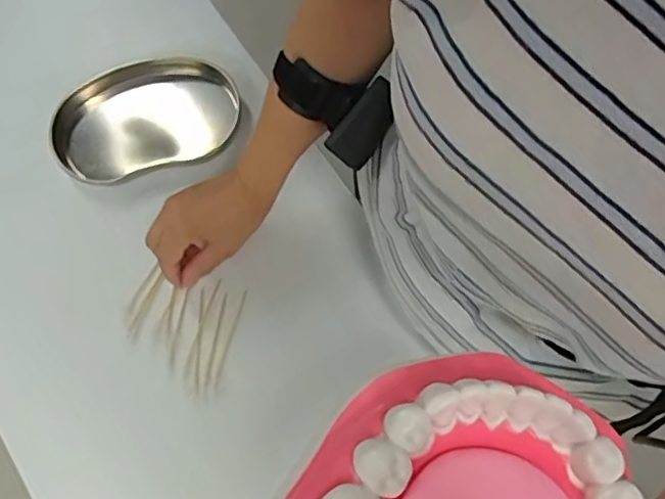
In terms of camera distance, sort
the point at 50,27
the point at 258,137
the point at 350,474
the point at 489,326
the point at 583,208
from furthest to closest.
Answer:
1. the point at 50,27
2. the point at 258,137
3. the point at 489,326
4. the point at 583,208
5. the point at 350,474

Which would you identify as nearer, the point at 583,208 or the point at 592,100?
the point at 592,100

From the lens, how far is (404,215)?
0.460 metres

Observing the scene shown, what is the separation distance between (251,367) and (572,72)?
411mm

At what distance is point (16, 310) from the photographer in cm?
60.3

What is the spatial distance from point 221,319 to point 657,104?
0.443 m

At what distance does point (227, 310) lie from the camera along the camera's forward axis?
585 mm

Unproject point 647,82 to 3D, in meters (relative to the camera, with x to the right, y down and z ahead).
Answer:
(0.110, -0.059, 0.215)

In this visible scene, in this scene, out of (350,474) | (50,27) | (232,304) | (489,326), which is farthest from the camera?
(50,27)

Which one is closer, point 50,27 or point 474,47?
point 474,47

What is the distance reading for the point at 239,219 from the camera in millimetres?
535

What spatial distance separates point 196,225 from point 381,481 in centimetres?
36.4

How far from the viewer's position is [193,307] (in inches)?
23.15

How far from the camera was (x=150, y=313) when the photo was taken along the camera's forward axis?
590mm

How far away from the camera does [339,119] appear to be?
1.582 feet

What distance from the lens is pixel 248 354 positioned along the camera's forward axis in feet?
1.868

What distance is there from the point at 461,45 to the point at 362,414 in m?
0.157

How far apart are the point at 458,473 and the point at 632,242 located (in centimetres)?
11.7

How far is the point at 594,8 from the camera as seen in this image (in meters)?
0.216

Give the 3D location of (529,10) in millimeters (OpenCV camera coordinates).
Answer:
(75, -90, 232)

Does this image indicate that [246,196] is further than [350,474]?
Yes

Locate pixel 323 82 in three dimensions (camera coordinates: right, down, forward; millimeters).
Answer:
(-7, -127, 467)

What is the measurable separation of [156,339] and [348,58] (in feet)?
1.038
